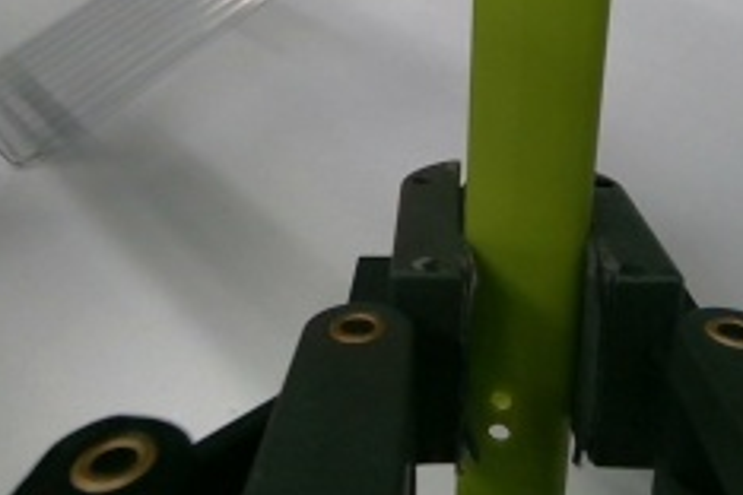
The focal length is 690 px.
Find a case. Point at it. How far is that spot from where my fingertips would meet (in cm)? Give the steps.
Where the fingertips would meet: at (492, 221), depth: about 11.2 cm
Case: at (541, 106), depth: about 7.7 cm
Ahead = object depth - fingertip depth = 7.7 - 11.2 = -3.5 cm
Right of the fingertips: about 0.3 cm
Down from the fingertips: about -1.5 cm
Total distance = sqrt(ahead^2 + right^2 + down^2) = sqrt((-3.5)^2 + 0.3^2 + (-1.5)^2) = 3.8 cm
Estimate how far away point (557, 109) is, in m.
0.08
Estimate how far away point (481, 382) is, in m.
0.09
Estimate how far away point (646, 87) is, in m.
0.23
